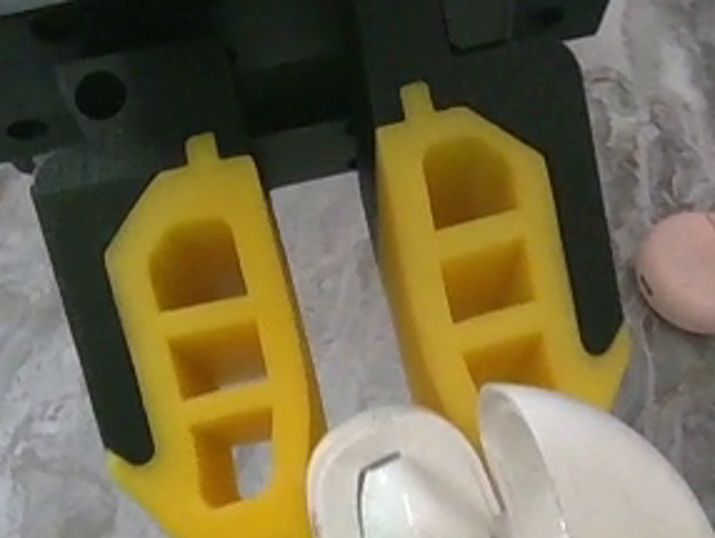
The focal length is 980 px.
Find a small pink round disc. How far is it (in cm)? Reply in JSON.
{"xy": [703, 271], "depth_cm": 35.8}
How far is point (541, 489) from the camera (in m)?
0.100
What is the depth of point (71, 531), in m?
0.296
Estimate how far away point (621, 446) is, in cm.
9.7
